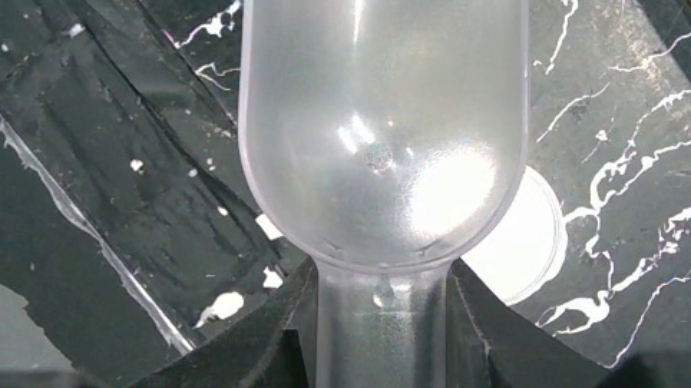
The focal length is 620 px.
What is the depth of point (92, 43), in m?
0.330
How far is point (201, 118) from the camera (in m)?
0.345
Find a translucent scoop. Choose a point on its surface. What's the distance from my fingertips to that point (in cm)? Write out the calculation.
Where the fingertips would meet: pixel (384, 268), depth ≈ 14.9 cm
Translucent scoop: pixel (384, 13), depth ≈ 11.6 cm
Ahead = object depth − fingertip depth = 11.6 − 14.9 = -3.3 cm
Right of the fingertips ≈ 0.0 cm
Down from the fingertips ≈ -5.2 cm
Straight-line distance = √(ahead² + right² + down²) = √((-3.3)² + 0.0² + (-5.2)²) = 6.2 cm
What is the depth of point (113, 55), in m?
0.335
